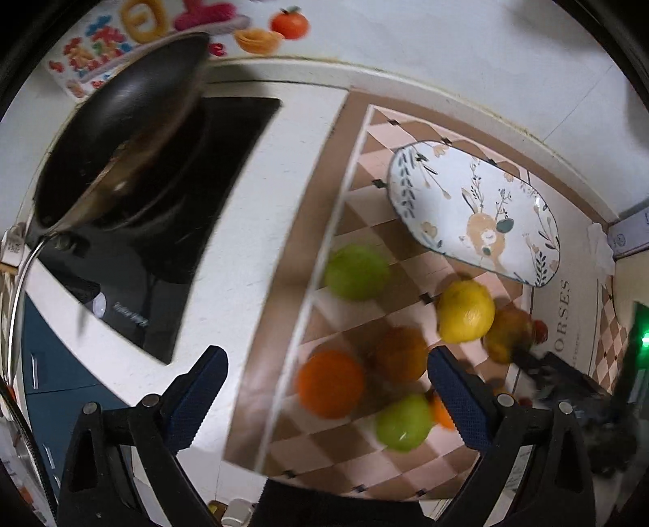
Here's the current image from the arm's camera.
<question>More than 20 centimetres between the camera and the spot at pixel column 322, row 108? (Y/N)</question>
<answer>Y.</answer>
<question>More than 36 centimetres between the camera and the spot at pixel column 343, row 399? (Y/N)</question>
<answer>N.</answer>
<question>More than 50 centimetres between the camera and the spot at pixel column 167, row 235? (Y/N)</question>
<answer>N.</answer>
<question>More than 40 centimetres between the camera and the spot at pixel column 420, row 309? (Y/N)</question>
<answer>N.</answer>
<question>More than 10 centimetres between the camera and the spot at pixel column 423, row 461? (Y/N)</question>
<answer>Y.</answer>
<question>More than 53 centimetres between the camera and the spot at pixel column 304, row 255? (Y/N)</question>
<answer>N.</answer>
